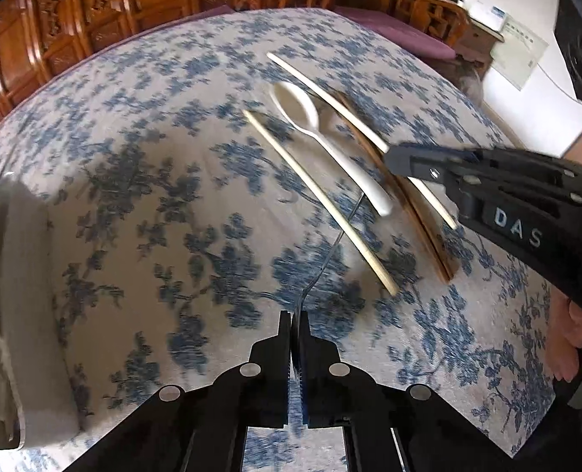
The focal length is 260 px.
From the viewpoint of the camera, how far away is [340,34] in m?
0.352

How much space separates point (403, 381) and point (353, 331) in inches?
1.73

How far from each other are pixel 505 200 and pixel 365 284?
0.320ft

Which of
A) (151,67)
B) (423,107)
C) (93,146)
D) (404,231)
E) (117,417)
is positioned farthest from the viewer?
(151,67)

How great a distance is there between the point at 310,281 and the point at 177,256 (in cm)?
8.2

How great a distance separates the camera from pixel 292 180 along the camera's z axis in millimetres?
180

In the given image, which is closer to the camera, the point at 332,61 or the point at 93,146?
the point at 93,146

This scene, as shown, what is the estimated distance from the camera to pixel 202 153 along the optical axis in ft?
0.619

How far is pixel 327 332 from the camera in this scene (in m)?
0.134

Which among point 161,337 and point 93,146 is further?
point 93,146

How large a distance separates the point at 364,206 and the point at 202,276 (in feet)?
0.377

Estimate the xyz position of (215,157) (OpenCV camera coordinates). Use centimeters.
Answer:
(-5.8, -6.1, 18.7)

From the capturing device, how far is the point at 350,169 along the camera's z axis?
7.39 inches

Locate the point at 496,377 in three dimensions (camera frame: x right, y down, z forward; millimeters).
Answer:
(146, 97, 119)

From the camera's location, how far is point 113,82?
0.259 metres

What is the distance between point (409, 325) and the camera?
0.449 feet

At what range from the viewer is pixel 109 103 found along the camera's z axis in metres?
0.230
